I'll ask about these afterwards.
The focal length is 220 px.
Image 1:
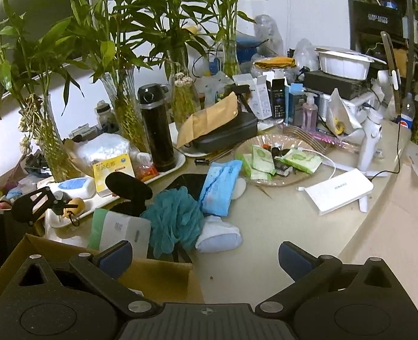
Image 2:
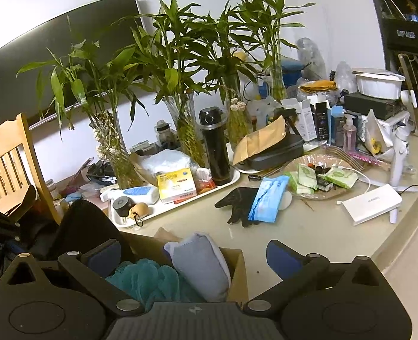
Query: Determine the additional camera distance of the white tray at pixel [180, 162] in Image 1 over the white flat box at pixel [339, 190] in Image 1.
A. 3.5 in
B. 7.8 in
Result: B
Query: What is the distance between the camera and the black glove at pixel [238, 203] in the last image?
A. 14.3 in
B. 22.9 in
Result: B
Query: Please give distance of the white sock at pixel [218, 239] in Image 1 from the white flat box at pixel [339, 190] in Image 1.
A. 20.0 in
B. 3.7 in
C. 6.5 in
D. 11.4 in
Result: D
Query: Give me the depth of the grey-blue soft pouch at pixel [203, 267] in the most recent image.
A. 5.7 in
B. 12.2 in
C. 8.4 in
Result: C
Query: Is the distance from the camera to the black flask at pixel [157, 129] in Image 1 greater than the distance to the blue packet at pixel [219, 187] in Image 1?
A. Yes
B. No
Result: A
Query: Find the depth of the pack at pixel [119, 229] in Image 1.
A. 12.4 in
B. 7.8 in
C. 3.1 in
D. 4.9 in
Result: A
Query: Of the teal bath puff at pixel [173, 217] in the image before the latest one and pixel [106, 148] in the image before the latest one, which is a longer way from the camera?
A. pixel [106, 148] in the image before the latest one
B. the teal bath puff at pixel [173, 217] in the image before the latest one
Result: A
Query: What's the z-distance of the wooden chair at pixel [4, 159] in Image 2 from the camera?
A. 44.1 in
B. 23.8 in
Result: B
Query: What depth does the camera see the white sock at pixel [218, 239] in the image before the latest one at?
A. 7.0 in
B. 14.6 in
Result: B
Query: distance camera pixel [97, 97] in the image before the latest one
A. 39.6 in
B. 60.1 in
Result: A
